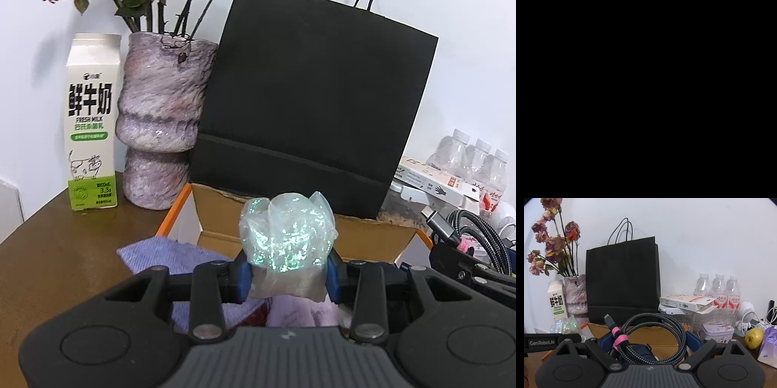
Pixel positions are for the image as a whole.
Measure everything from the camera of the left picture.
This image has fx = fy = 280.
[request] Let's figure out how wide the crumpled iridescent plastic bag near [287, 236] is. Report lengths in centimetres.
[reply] 4.1 centimetres.
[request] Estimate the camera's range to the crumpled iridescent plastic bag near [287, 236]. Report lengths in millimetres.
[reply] 122 millimetres.
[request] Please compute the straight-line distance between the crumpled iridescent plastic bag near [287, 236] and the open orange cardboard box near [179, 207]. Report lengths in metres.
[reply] 0.186 metres.
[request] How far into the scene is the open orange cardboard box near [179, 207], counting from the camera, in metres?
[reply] 0.271 metres.
